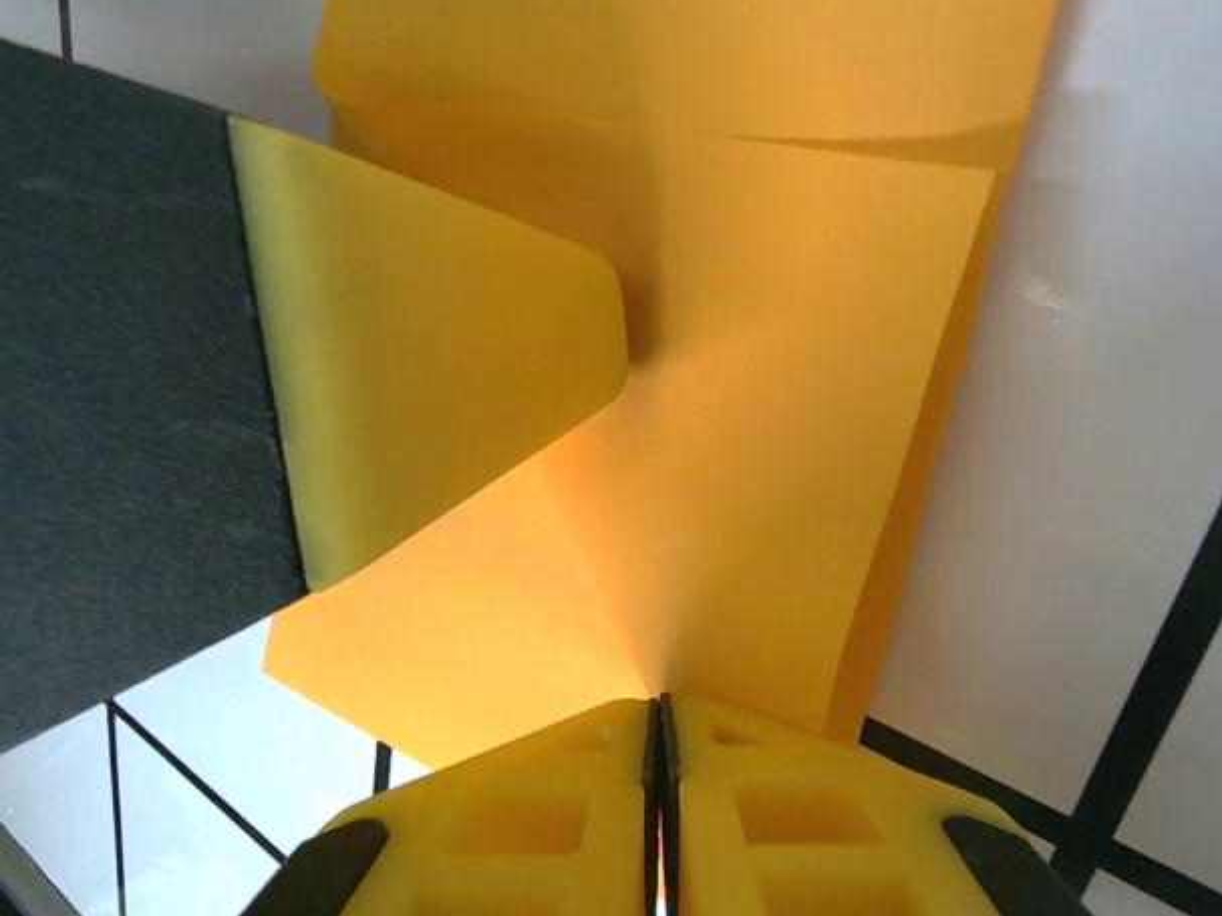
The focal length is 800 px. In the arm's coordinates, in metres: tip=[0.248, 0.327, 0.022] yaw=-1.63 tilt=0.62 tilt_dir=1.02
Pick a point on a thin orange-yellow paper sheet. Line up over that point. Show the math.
Thin orange-yellow paper sheet: pixel (780, 137)
Going straight down, the gripper lands at: (701, 701)
Error right in the image: about 0.011 m
Error up in the image: about 0.066 m
Image right, in the arm's axes = (cos(yaw), sin(yaw)) = (cos(-1.63), sin(-1.63)) = (-0.059, -0.998)
Image up, in the arm's axes = (-sin(yaw), cos(yaw)) = (0.998, -0.059)
Move = error right * image right + error up * image up = 0.011 * (-0.059, -0.998) + 0.066 * (0.998, -0.059) = (0.065, -0.015) m
Target = tip + move = (0.248, 0.327) + (0.065, -0.015) = (0.313, 0.312) m
Distance to move = sqrt(0.065^2 + (-0.015)^2) = 0.067 m
Lined up already (within 0.02 m)? 0.067 >= 0.02, so no
